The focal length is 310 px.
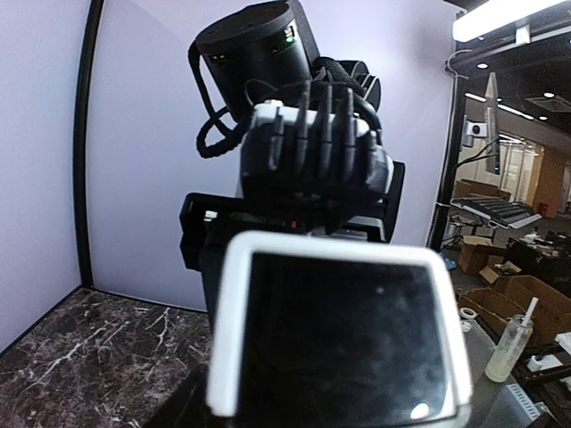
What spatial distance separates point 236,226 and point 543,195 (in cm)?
609.0

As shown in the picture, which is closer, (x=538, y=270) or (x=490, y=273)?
(x=538, y=270)

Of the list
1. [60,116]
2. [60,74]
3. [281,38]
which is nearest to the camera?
[281,38]

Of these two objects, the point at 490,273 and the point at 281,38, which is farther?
the point at 490,273

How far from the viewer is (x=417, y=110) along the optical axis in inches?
27.17

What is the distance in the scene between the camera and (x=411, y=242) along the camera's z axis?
2.567 ft

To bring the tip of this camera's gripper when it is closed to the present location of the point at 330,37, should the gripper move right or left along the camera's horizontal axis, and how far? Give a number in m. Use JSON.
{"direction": "right", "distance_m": 0.126}

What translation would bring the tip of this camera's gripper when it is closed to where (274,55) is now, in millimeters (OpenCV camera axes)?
(-4, -136, 51)

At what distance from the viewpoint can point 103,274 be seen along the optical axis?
85.3 cm

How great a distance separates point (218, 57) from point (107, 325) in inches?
28.60

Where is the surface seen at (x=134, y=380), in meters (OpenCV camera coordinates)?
(-0.284, 0.327, 0.500)

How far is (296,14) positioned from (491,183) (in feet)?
17.614

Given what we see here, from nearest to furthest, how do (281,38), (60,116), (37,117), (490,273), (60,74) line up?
(281,38) < (37,117) < (60,74) < (60,116) < (490,273)

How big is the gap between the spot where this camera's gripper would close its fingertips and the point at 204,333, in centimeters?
67.3

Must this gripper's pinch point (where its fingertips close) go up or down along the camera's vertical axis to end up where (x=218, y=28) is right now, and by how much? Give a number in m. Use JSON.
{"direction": "up", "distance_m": 0.164}

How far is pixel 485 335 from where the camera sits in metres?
0.725

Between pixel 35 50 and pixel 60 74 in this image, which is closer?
pixel 35 50

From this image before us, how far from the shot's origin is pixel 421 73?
0.663 metres

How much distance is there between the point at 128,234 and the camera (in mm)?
812

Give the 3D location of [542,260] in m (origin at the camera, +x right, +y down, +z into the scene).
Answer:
(2.809, 0.485, 2.387)

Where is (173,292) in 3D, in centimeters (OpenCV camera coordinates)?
(-30.9, 22.7, 85.2)

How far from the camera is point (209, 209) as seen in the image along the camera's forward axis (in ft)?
0.477

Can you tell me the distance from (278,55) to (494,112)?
62.0 cm

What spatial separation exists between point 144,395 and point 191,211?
51.7cm

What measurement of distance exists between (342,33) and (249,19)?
62.7cm

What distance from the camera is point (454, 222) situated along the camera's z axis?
2.413 feet

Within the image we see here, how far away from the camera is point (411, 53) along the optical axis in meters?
0.651
